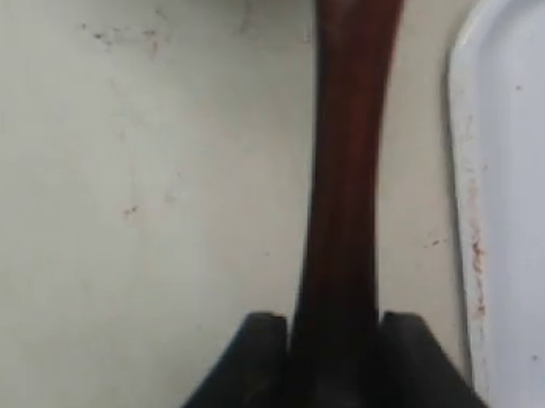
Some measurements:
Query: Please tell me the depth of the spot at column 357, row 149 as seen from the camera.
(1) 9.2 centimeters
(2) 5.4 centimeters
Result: 1
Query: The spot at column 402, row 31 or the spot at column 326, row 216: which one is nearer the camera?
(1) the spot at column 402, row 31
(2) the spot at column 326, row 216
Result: 2
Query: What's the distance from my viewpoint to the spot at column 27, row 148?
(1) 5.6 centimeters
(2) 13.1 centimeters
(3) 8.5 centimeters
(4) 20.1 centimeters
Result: 4
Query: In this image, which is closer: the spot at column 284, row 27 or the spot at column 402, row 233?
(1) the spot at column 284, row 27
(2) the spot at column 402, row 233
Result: 1
